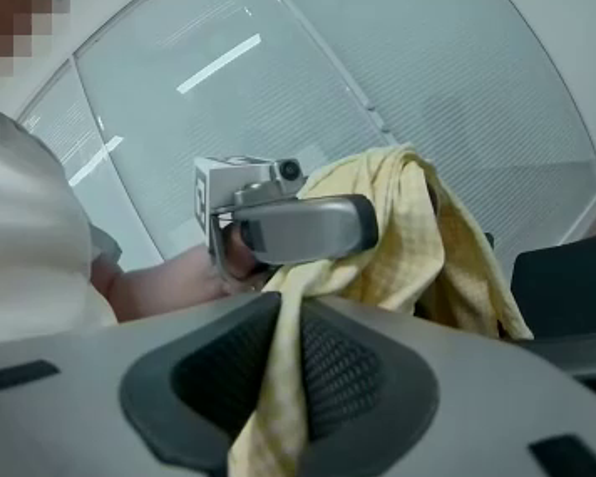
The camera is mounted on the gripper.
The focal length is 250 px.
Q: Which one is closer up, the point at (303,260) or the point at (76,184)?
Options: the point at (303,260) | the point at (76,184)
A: the point at (303,260)
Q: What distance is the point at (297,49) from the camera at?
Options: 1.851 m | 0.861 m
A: 0.861 m
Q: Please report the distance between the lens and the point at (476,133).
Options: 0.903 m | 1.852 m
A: 0.903 m
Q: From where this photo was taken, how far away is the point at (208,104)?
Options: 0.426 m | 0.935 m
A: 0.935 m
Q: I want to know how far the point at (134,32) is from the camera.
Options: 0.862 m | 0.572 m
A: 0.862 m
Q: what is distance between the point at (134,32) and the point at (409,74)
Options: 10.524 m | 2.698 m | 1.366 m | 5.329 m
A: 1.366 m
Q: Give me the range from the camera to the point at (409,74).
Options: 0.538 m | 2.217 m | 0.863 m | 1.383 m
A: 0.863 m
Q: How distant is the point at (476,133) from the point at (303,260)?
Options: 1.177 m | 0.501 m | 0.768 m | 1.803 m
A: 1.177 m
